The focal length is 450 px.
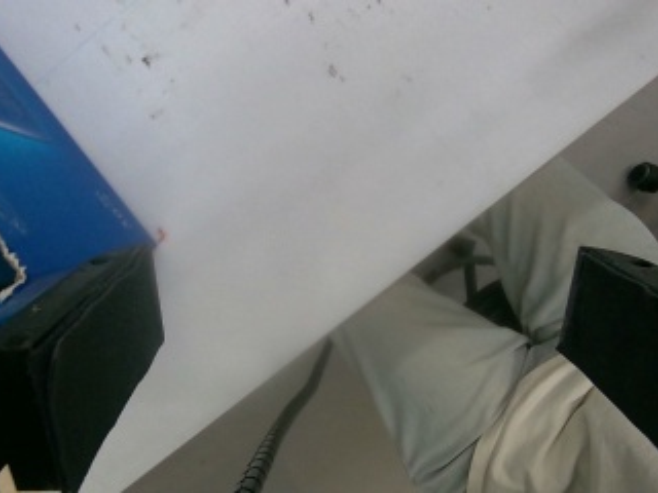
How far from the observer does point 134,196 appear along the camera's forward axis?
13.71 inches

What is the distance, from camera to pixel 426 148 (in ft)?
1.170

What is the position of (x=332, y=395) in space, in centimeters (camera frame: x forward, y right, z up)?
(101.5, 0.6, -33.9)

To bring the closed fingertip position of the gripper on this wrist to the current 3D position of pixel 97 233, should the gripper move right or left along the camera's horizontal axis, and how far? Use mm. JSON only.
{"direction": "left", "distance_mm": 151}

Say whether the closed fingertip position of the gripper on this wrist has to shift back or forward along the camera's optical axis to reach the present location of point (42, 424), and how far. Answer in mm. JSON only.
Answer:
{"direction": "back", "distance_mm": 54}

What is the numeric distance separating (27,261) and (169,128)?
0.592ft

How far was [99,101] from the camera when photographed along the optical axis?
34.1 cm

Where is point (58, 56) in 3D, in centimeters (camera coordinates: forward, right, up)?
(33.7, -20.9, 14.7)

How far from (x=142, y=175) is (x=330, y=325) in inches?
7.52

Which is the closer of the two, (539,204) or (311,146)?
(311,146)

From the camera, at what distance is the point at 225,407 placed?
36.5cm

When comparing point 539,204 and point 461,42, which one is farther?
point 539,204

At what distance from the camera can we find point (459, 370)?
49.4cm

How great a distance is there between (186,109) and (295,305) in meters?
0.176

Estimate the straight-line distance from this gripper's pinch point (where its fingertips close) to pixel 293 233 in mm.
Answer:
246

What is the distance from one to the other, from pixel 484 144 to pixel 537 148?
0.044 m

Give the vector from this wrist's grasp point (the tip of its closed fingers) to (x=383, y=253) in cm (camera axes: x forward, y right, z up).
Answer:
(24.8, 3.7, 0.2)

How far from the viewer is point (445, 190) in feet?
1.181

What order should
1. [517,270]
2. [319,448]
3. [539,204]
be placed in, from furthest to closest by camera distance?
[319,448]
[517,270]
[539,204]

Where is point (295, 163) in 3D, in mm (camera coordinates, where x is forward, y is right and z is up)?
(352, -27, 66)

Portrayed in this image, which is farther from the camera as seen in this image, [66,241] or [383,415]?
[383,415]

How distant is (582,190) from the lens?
20.14 inches

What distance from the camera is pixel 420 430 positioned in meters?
0.506

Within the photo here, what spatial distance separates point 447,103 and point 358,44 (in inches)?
3.29

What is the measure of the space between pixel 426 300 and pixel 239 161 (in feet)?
0.933

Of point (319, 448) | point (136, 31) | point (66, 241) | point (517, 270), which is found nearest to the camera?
point (66, 241)

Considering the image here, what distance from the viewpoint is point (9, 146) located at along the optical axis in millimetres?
245
